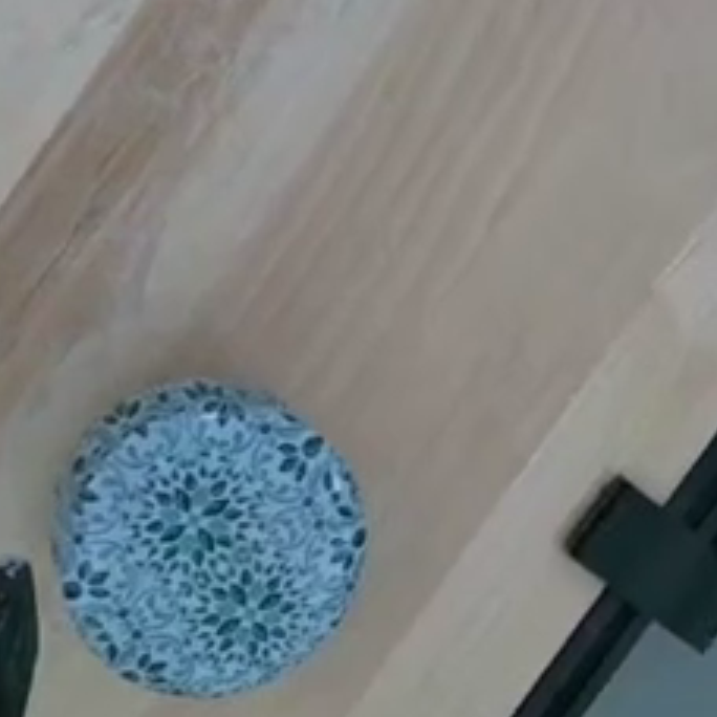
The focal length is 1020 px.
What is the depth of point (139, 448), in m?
0.190
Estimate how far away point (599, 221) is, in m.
0.253
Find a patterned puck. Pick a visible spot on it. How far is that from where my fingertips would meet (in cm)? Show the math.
Where the fingertips would meet: at (379, 591), depth ≈ 11.0 cm
Patterned puck: at (209, 536), depth ≈ 19.7 cm
Ahead = object depth - fingertip depth = 19.7 - 11.0 = 8.7 cm
Right of the fingertips ≈ -2.5 cm
Down from the fingertips ≈ 0.5 cm
Distance = sqrt(ahead^2 + right^2 + down^2) = sqrt(8.7^2 + (-2.5)^2 + 0.5^2) = 9.1 cm
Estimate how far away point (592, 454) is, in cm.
26.9
